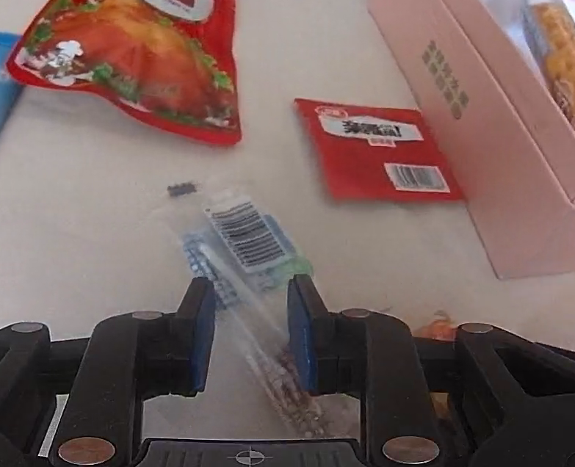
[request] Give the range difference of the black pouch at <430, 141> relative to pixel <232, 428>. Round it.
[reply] I can't answer that: there isn't a black pouch in the photo.
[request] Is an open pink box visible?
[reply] Yes
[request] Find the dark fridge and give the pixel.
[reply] This photo doesn't show any dark fridge.
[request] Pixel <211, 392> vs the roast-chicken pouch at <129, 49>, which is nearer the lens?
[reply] Pixel <211, 392> is nearer the lens.
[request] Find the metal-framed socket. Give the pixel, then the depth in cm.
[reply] The camera can't see the metal-framed socket from here.
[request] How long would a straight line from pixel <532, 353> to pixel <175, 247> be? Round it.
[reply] They're about 13 cm apart.
